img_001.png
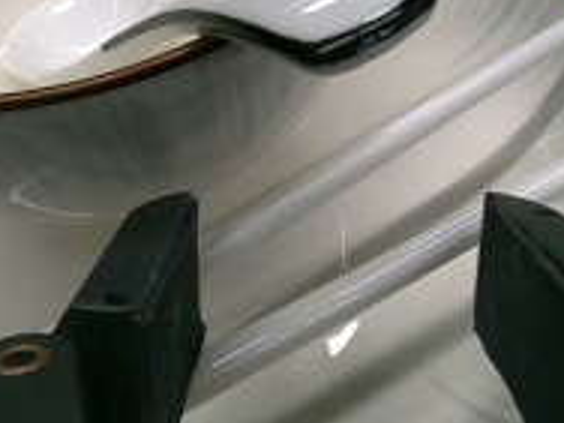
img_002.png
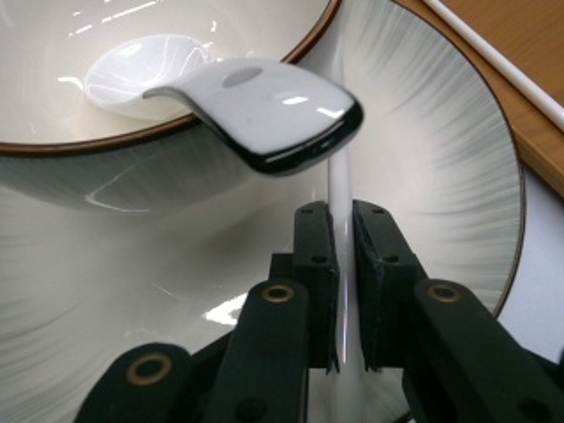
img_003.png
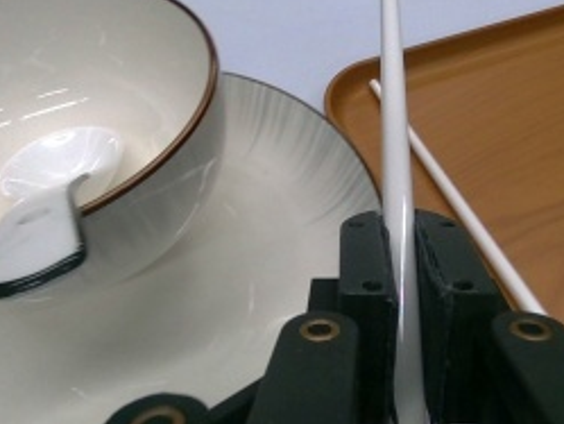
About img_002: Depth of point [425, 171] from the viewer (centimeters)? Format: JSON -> {"estimate_cm": 13.5}
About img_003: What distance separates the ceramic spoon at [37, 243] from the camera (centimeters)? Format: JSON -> {"estimate_cm": 9.6}
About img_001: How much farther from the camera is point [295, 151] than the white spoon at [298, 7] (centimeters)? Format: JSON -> {"estimate_cm": 9.1}
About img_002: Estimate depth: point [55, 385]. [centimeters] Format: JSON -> {"estimate_cm": 10.5}
